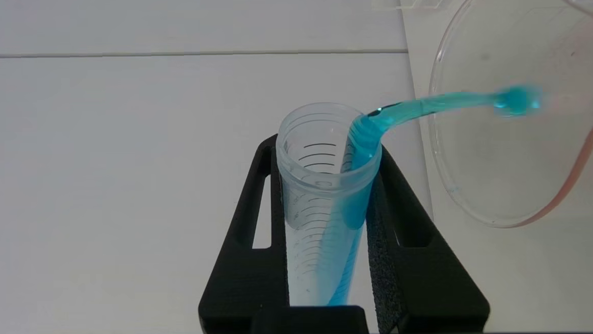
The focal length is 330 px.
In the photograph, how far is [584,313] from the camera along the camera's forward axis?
0.670ft

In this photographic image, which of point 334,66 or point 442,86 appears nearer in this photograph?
point 442,86

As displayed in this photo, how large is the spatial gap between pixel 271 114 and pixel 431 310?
33.6 cm

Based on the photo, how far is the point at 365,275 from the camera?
34.8cm

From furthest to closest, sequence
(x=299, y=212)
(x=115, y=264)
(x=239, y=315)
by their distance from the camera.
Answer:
(x=115, y=264) > (x=299, y=212) > (x=239, y=315)

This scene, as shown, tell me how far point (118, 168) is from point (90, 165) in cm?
3.0

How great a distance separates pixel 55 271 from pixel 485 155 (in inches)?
16.91

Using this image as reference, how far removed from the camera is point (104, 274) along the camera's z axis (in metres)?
0.330

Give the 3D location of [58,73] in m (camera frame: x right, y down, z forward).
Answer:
(-0.274, -0.108, 0.371)

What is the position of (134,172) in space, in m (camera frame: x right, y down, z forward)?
(-0.176, 0.006, 0.355)

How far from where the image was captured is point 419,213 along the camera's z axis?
0.088m

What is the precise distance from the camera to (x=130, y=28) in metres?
0.389

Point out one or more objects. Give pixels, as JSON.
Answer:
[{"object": "clear graduated test tube", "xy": [310, 196]}, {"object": "beaker", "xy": [487, 192]}]

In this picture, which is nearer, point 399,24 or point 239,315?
point 239,315

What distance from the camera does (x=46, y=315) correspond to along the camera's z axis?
1.044 ft

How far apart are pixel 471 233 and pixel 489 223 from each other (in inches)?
1.24

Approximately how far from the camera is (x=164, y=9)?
1.304ft

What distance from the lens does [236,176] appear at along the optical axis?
1.194 feet
